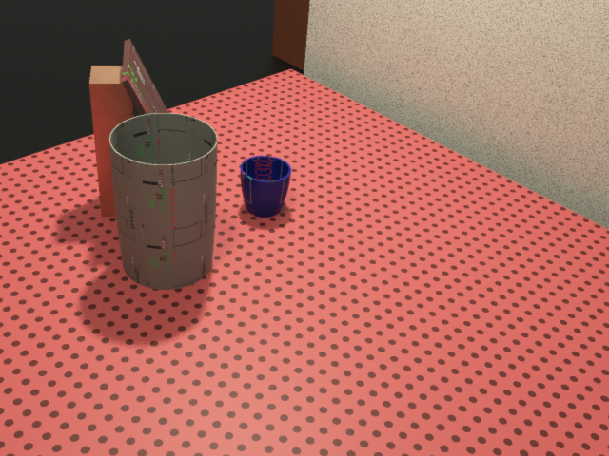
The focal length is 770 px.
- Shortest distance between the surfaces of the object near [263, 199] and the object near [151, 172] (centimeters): 8.0 cm
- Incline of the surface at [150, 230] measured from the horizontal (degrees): 89°
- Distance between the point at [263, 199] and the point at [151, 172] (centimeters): 23.3 cm
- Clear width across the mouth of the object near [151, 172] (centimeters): 11.5 cm
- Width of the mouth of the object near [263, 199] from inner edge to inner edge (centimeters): 6.2 cm
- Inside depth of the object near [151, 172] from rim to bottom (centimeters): 17.0 cm
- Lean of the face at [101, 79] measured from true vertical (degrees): 88°
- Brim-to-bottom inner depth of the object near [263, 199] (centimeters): 6.2 cm
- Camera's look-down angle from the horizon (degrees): 36°
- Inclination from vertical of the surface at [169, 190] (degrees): 0°
